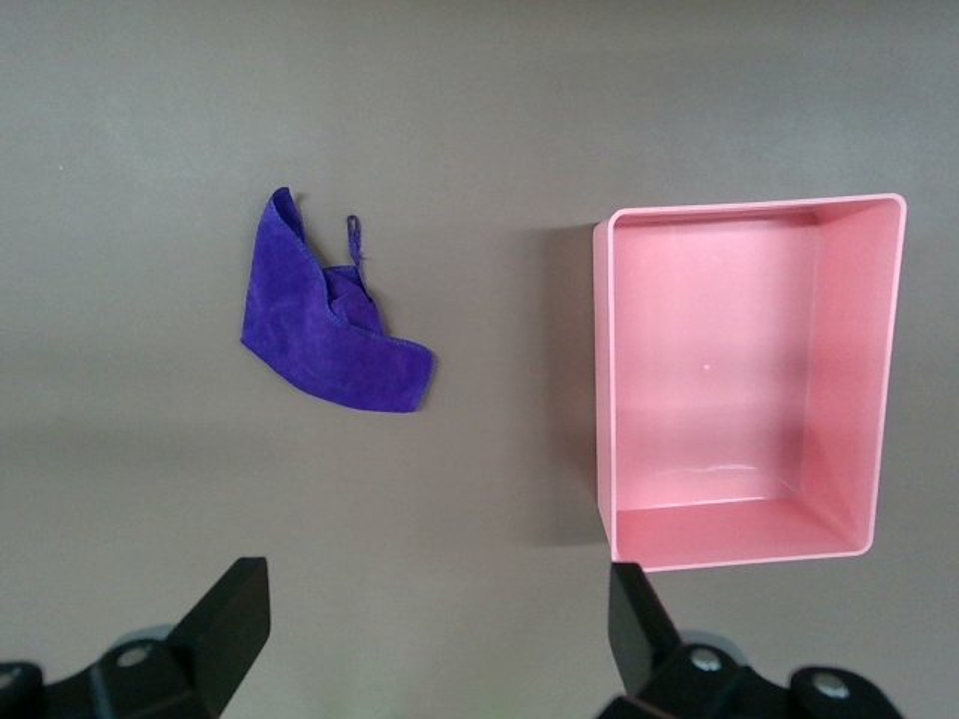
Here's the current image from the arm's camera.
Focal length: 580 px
- Scanning sideways across the image, starting from which edge, left or right, would the purple cloth at pixel [328, 328] turn up sooner?
- Left.
- Which half of the photo could be discarded by mistake without losing the part of the purple cloth at pixel [328, 328], right or left?
- Right.
